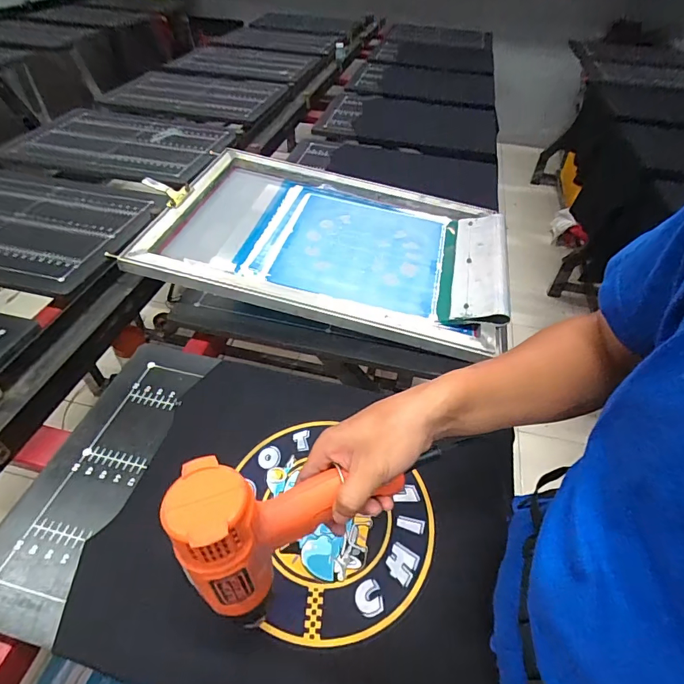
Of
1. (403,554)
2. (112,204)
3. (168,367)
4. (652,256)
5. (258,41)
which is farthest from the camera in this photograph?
(258,41)

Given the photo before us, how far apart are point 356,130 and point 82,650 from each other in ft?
5.16

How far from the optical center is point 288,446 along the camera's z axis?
23.40 inches

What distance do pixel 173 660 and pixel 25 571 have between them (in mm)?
202

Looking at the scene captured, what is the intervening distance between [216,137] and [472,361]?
120.1cm

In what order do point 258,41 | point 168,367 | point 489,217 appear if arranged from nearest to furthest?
point 168,367, point 489,217, point 258,41

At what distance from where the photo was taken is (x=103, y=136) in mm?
1323

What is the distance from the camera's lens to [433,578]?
48.7cm

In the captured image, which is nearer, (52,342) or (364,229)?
(52,342)

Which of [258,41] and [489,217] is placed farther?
[258,41]

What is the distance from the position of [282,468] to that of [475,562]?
262 mm

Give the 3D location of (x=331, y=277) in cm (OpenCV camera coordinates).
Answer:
(-2.0, -12.3, 81.2)

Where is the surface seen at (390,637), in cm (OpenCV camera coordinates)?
(5.0, 30.7, 44.5)

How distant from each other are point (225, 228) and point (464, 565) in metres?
1.06

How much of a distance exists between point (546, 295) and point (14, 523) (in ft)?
8.02

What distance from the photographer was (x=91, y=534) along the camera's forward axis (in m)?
0.51

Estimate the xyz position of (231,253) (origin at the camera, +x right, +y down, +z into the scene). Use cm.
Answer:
(-32.4, -26.2, 126.2)

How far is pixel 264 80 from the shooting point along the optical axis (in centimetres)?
187.3

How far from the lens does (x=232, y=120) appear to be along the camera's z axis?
5.072ft

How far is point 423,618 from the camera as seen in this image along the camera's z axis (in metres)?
0.46

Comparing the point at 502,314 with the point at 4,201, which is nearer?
the point at 502,314

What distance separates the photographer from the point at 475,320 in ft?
2.45

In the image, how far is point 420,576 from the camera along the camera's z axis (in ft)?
1.59
